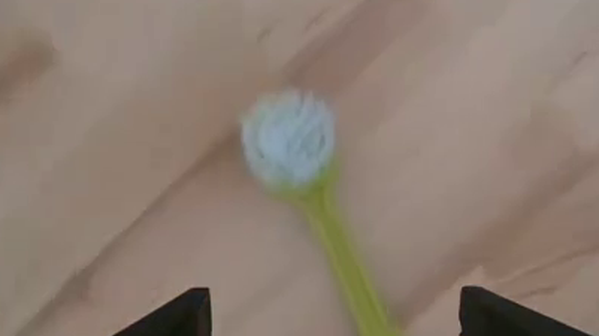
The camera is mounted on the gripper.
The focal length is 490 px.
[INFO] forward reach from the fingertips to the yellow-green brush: 103 mm
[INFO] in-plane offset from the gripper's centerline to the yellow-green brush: Left: 13 mm; up: 30 mm
